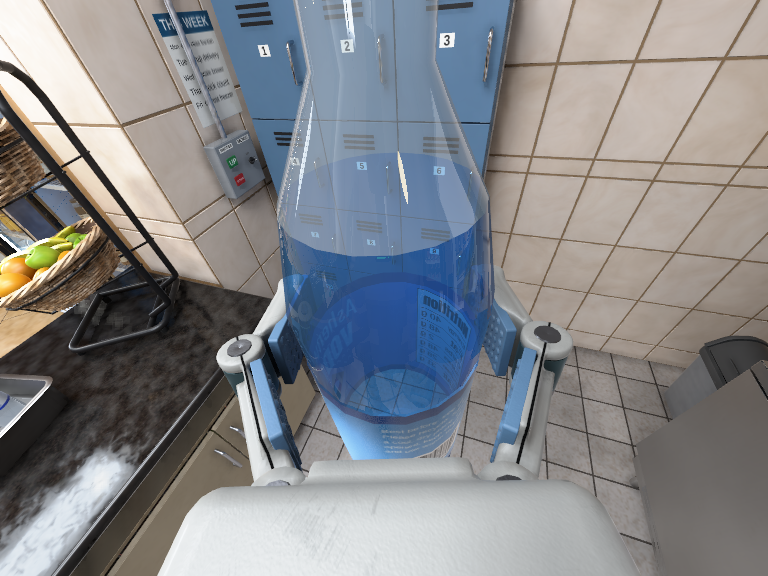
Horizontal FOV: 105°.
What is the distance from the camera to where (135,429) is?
829 millimetres

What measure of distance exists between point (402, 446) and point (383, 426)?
23 mm

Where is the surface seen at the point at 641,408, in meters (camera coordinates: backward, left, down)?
(-1.598, -1.397, 0.654)

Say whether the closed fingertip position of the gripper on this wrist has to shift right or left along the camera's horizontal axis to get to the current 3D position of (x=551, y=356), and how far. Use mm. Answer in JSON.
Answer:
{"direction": "right", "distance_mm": 48}

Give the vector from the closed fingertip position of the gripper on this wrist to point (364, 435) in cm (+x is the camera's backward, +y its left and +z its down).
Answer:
(1.3, 1.1, 5.6)

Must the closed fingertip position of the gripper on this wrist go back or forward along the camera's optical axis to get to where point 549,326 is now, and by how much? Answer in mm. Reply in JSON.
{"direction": "back", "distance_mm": 39}

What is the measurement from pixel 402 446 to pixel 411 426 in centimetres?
2.1

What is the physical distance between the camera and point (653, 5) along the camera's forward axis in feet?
2.859

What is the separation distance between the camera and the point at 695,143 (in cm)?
104.9

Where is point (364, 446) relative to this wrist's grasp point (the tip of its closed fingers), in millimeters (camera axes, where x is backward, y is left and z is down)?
(1, 12, 67)

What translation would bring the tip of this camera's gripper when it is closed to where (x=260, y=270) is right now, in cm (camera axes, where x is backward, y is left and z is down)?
(-132.8, 61.7, -9.3)

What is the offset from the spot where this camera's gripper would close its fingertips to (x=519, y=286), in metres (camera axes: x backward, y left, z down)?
(-1.581, -0.787, -0.014)

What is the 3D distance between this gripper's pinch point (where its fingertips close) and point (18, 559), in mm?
1111

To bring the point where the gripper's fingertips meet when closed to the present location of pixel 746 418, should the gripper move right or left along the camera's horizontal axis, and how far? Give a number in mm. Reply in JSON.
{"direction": "right", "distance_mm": 988}

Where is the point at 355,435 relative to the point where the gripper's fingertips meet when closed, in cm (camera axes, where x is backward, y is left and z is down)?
(0.8, 1.5, 5.8)

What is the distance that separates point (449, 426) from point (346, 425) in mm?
46

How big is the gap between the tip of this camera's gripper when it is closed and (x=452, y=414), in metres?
0.055

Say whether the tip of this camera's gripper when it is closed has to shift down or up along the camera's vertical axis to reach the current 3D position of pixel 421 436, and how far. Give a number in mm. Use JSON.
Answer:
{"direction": "down", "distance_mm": 56}

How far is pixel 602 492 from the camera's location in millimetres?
1347

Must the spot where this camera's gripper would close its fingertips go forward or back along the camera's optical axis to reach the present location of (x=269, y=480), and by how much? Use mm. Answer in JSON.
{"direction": "back", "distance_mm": 72}
